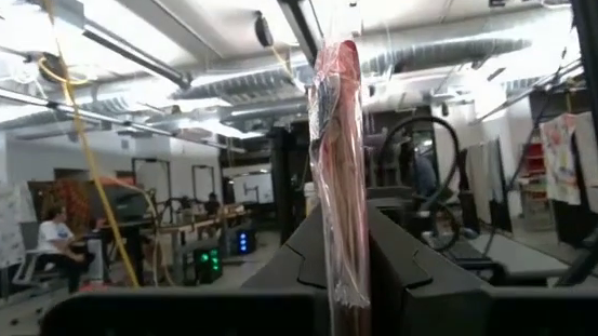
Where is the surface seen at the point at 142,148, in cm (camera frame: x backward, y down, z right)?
(-540.5, -29.8, -238.8)

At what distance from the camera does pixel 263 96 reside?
4841 millimetres

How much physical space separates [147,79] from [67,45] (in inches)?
39.08

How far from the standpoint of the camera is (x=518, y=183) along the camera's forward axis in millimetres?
5074

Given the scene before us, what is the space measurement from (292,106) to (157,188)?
235.6cm

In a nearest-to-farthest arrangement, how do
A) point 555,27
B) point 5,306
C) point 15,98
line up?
point 555,27 → point 15,98 → point 5,306

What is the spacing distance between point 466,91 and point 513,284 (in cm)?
500.0

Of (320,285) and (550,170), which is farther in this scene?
(550,170)

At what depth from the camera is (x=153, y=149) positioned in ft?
17.761

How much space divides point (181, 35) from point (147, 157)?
223.1cm

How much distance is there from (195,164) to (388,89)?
317.5cm

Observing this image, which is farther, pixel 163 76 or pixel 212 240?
pixel 212 240

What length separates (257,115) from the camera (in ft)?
17.233

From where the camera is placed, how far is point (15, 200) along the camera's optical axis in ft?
16.541

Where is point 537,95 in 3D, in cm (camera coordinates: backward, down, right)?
(-505.7, -108.3, 357.6)

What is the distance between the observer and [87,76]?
14.858 feet

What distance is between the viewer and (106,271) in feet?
14.243

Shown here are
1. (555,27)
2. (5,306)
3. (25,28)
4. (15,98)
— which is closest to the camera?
(25,28)

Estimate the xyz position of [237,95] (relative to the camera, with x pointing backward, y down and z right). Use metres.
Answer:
(-4.755, -0.980, -0.830)

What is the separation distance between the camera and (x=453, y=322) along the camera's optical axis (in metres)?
0.043

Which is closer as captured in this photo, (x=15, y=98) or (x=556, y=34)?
(x=556, y=34)

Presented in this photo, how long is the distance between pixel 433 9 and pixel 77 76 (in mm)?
4356

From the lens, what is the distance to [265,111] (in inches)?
204.95
